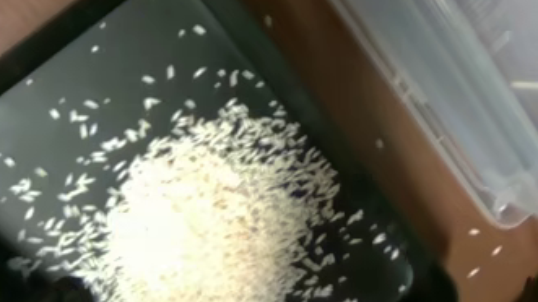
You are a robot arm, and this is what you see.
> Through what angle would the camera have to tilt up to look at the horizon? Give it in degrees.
73
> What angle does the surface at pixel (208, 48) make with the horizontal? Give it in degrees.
1
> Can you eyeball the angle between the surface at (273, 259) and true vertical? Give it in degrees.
89
